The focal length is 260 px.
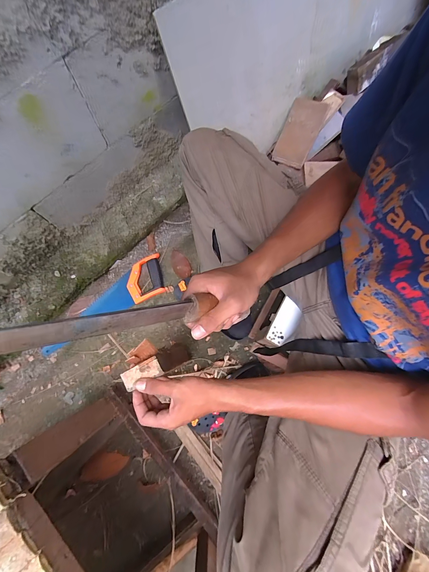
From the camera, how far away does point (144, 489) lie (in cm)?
68.8

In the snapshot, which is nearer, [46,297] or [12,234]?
[12,234]

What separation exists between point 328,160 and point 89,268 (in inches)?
32.88

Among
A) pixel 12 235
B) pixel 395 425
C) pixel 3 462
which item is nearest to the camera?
pixel 395 425

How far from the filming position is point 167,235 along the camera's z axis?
32.96 inches

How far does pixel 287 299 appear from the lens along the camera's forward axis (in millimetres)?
571

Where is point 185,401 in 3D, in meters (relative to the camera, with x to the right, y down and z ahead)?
(-0.041, 0.161, 0.355)

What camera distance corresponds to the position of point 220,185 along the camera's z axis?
511mm

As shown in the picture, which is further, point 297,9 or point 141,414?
point 297,9

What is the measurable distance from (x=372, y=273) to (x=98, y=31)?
1.853 feet

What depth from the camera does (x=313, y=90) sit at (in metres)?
0.834

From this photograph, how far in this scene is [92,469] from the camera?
2.300 ft

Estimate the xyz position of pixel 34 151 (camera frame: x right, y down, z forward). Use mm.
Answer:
(-345, -257, 487)

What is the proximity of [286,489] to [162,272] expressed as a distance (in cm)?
62.9

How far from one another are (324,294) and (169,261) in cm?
51.1

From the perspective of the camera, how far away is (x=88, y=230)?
2.437 ft

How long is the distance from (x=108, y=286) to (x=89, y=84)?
51.3 cm

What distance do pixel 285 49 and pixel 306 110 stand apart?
168mm

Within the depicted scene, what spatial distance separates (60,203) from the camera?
0.621 metres

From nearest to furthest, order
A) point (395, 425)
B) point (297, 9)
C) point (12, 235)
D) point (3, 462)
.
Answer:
point (395, 425), point (3, 462), point (12, 235), point (297, 9)

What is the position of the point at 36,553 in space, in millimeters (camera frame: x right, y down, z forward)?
(-204, 306, 292)

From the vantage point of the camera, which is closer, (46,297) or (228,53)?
(228,53)

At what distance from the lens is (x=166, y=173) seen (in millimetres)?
796
